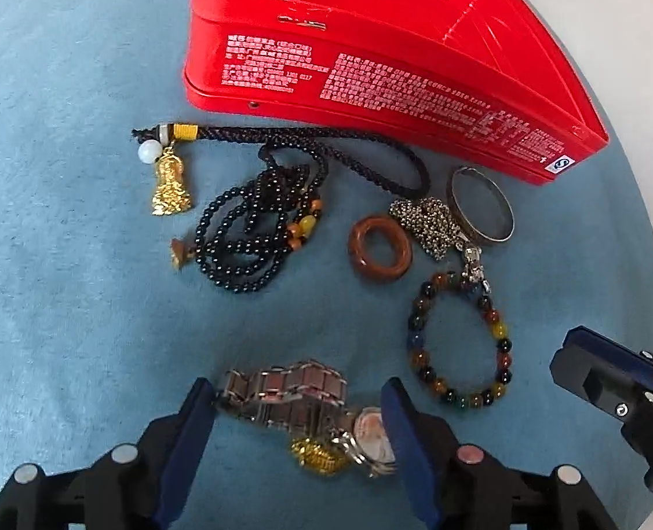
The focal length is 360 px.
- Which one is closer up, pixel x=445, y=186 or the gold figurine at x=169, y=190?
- the gold figurine at x=169, y=190
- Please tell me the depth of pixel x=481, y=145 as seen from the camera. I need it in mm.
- 193 mm
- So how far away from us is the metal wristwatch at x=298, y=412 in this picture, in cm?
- 11.9 cm
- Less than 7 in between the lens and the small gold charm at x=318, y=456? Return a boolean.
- true
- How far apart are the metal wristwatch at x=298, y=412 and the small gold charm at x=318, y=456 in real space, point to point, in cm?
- 1.9 cm
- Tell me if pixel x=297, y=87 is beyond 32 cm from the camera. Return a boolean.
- false
